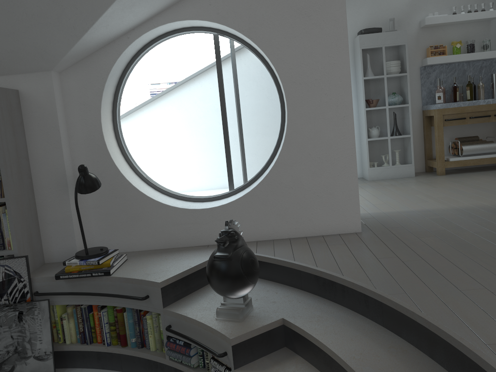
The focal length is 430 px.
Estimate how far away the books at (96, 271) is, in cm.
311.4
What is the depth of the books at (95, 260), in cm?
310.7
